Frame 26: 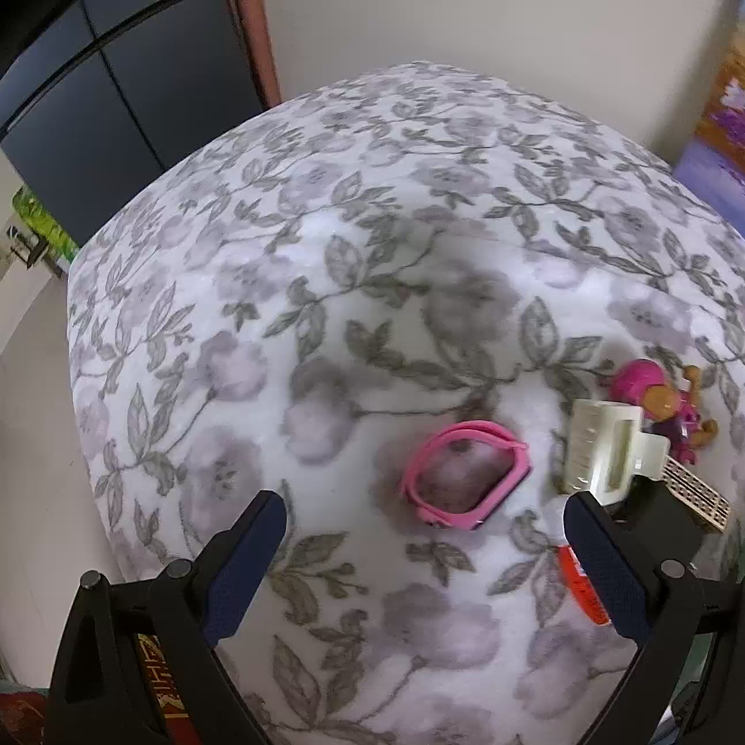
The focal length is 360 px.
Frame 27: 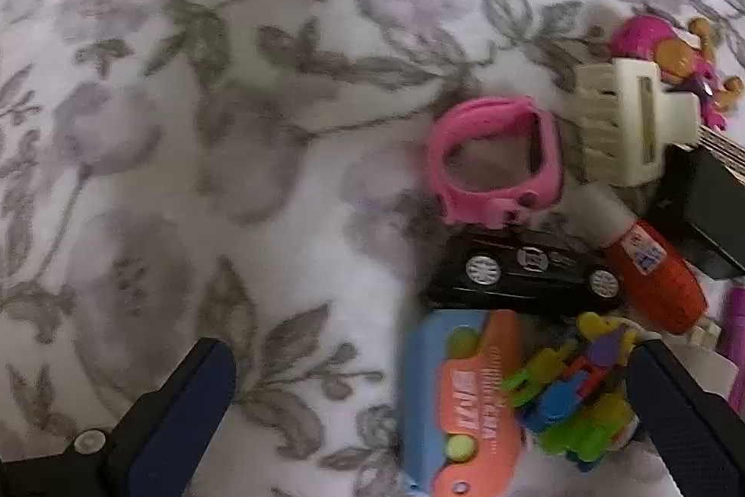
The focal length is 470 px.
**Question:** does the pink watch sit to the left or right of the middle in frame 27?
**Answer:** right

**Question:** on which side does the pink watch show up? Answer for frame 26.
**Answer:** right

